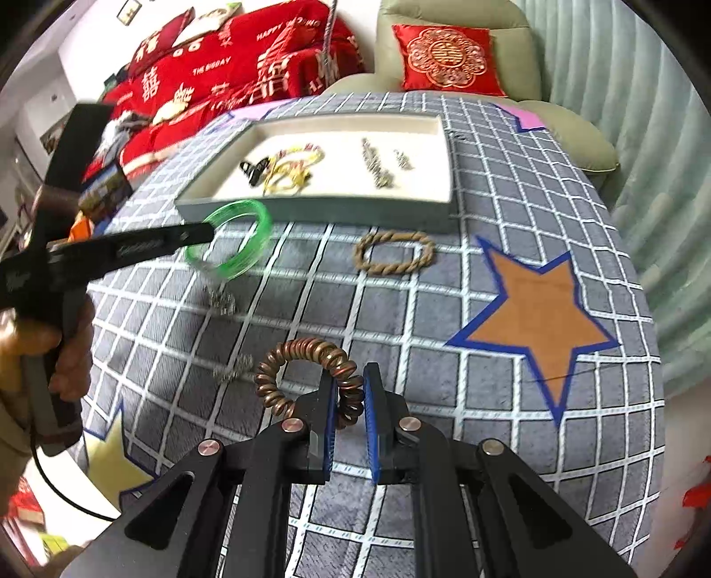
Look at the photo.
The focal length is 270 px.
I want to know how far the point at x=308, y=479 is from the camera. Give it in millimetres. Approximately 62 mm
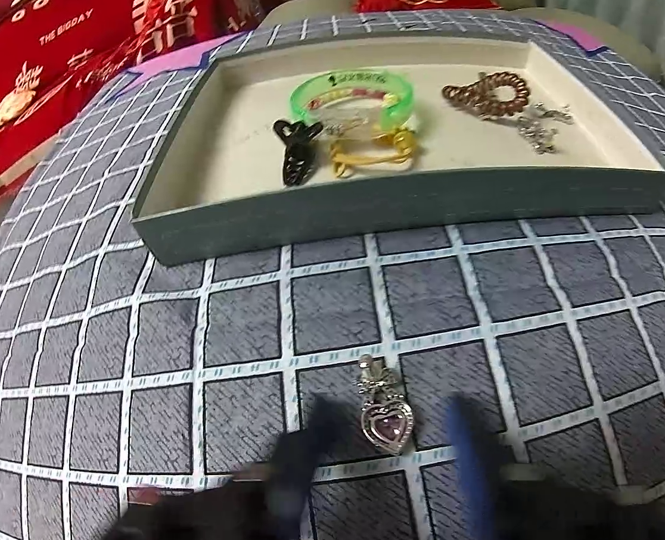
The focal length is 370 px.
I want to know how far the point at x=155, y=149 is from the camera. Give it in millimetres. Approximately 259 mm
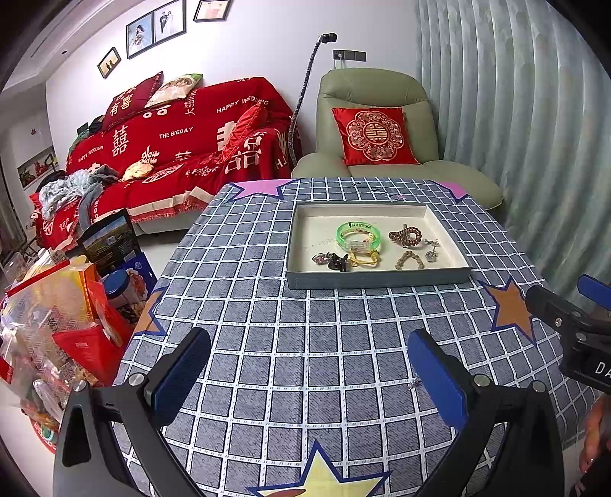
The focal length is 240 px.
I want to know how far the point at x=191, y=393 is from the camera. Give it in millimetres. Approximately 218 mm
